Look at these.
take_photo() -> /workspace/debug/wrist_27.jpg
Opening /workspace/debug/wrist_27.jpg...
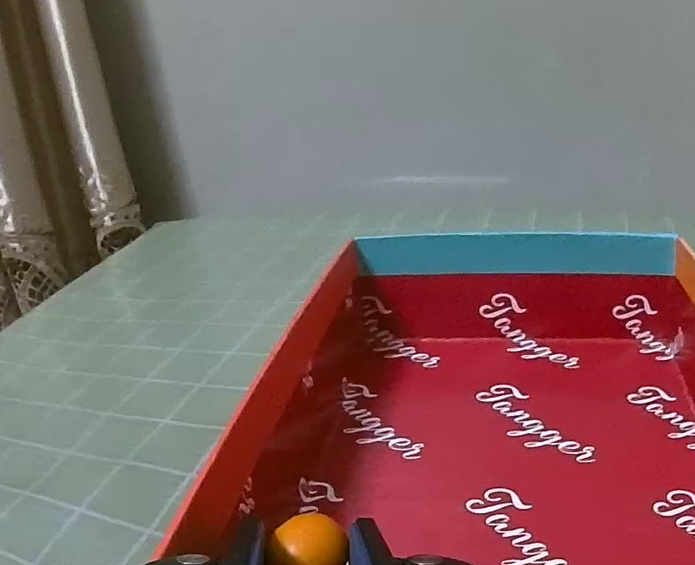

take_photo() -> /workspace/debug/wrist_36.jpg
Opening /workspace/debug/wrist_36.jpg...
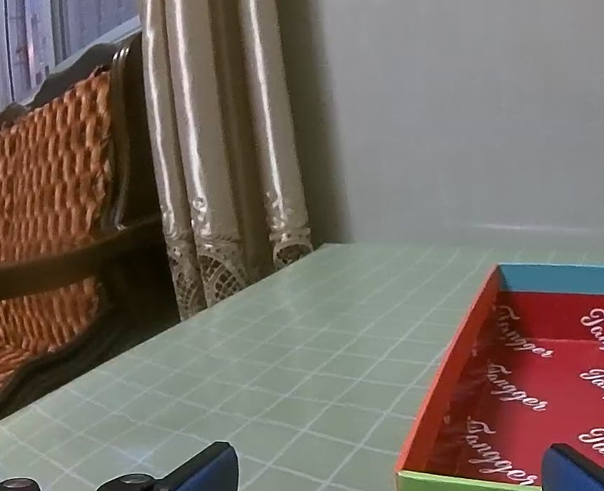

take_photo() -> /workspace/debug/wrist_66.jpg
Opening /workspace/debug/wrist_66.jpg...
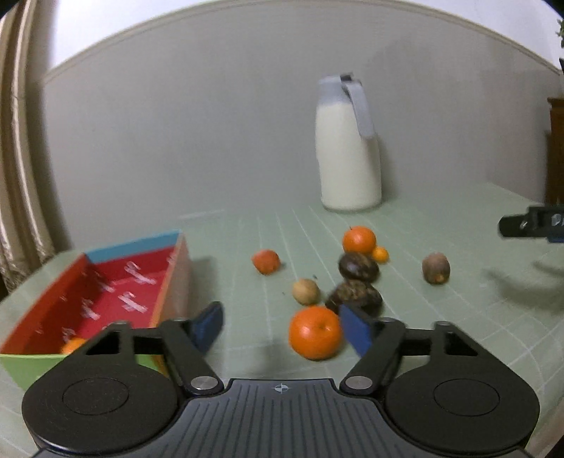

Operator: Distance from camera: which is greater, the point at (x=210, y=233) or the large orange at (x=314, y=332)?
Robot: The point at (x=210, y=233).
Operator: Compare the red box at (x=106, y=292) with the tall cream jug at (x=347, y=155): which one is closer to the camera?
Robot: The red box.
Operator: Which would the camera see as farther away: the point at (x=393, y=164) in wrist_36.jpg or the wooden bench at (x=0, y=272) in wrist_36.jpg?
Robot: The point at (x=393, y=164) in wrist_36.jpg.
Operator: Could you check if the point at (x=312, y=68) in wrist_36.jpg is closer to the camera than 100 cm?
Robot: Yep.
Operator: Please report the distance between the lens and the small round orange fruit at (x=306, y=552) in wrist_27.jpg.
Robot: About 12.3 cm.
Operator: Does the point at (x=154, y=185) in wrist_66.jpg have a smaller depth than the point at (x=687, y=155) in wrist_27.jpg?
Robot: Nope.
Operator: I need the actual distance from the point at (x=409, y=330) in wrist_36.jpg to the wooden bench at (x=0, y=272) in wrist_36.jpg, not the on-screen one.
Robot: About 52.1 cm.
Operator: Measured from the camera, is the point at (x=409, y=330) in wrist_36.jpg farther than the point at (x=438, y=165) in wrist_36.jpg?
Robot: Nope.
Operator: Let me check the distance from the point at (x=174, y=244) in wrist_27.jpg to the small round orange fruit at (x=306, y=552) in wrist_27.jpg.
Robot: About 47.9 cm.
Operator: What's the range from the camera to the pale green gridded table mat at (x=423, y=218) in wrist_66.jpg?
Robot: About 42.0 cm.
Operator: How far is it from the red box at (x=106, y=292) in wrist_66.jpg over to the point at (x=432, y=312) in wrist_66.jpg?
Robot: About 40.3 cm.
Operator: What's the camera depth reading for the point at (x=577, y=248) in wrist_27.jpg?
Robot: About 28.5 cm.
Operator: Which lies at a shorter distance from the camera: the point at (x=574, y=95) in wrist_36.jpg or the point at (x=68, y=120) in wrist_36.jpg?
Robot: The point at (x=574, y=95) in wrist_36.jpg.
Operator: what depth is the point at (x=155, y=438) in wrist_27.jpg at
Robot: About 27.1 cm.
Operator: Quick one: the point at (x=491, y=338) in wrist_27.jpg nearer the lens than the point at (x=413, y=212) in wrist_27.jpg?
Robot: Yep.
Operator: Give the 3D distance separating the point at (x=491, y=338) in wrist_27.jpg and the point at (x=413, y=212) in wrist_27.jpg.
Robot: About 27.6 cm.
